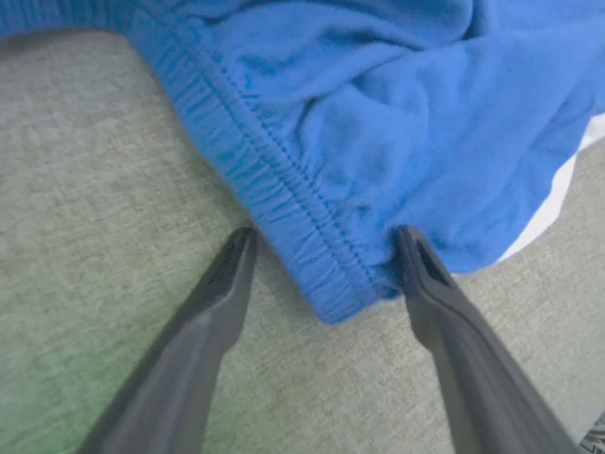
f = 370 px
**Question:** distance camera the spot at column 588, row 209
**Answer:** Its depth is about 0.17 metres.

**Question:** distance camera the spot at column 87, row 31
**Answer:** Its depth is about 0.09 metres.

**Question:** distance camera the spot at column 485, row 289
**Answer:** Its depth is about 0.14 metres.

**Question:** distance camera the spot at column 82, row 98
**Answer:** Its depth is about 0.09 metres.

**Question:** distance camera the spot at column 490, row 63
**Answer:** Its depth is about 0.12 metres.

